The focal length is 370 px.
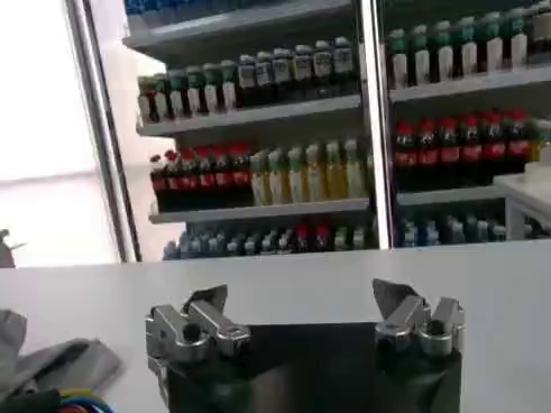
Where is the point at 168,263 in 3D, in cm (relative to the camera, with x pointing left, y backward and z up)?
(19.2, -67.9, -10.3)

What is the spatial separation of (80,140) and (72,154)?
10.9cm

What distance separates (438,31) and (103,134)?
1891 millimetres

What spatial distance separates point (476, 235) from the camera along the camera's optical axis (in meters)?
1.24

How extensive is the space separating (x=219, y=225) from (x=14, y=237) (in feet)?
6.02

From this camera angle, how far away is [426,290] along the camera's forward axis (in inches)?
17.08

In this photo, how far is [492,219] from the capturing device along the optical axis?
4.247 feet

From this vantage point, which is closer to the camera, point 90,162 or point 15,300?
point 15,300

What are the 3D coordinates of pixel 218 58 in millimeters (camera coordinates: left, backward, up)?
(248, -1640, 641)

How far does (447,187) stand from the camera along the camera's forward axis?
4.118 feet

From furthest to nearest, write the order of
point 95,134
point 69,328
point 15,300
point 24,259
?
point 24,259
point 95,134
point 15,300
point 69,328

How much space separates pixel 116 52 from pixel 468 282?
224.4 centimetres

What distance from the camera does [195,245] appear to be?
151.0 cm

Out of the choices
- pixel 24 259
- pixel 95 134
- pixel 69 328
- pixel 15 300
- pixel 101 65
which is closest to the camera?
pixel 69 328

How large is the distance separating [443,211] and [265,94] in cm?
82.2

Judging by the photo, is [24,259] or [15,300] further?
[24,259]

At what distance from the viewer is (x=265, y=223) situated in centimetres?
165.5

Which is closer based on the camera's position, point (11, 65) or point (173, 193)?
point (173, 193)

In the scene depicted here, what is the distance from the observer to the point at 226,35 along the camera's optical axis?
4.757ft

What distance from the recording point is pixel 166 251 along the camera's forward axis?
62.35 inches

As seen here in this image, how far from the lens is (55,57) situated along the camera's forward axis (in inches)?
88.70

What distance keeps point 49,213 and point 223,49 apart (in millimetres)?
1728

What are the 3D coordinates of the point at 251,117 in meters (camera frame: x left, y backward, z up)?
(0.085, -1.380, 0.327)
